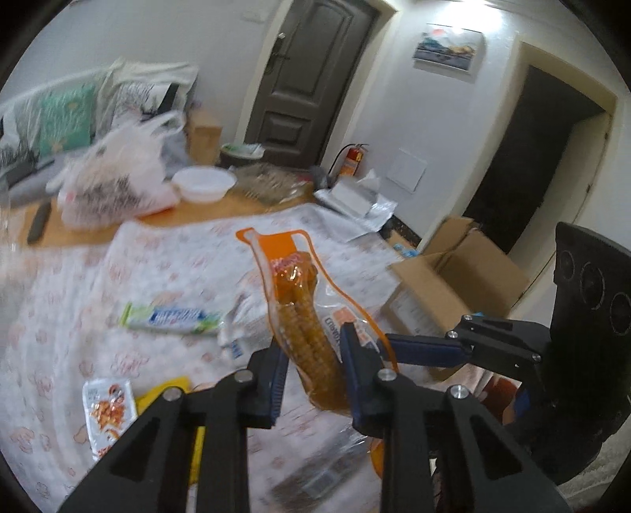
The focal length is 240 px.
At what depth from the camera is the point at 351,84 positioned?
1.788 meters

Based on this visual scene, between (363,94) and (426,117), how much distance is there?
658 mm

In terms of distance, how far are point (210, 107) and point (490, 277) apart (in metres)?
1.756

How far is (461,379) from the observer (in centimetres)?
30.3

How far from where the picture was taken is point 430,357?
12.6cm

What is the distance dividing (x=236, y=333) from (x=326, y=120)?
2333 mm

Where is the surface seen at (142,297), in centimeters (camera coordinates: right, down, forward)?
(-21.7, 3.8, 24.7)

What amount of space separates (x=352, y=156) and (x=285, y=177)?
1.612 meters

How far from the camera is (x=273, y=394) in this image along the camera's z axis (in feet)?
0.249

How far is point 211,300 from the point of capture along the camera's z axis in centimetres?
28.6

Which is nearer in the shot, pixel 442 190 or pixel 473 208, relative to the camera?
pixel 442 190

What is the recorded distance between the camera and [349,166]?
2022mm

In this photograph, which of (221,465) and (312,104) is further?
(312,104)

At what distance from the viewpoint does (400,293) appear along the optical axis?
0.333 m

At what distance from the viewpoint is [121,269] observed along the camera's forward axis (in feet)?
0.811

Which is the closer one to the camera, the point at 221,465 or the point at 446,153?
the point at 221,465

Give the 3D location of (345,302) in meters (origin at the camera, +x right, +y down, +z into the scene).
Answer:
(0.017, 0.020, 0.135)

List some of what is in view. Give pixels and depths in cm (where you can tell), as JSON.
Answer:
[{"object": "orange-edged clear packet", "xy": [303, 323]}, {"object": "patterned tablecloth", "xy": [157, 257], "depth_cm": 30.4}, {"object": "white plastic bag", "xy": [114, 181]}, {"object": "red-and-white packet", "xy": [106, 406]}, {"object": "green-and-blue stick pack", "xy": [172, 317], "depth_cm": 23.5}, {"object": "yellow packet", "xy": [152, 396]}]
